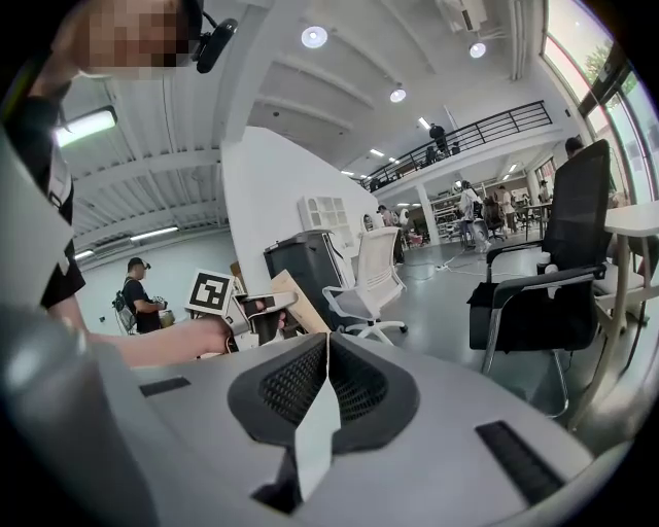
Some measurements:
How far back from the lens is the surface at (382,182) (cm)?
Maybe 595.4 cm.
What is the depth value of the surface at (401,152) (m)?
The depth is 6.073 m.
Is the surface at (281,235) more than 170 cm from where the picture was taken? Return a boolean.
true
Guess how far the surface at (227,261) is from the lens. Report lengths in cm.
It's roughly 378.8 cm from the lens.
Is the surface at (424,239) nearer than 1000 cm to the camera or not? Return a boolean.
true
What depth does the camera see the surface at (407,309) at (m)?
Looks like 1.615 m.
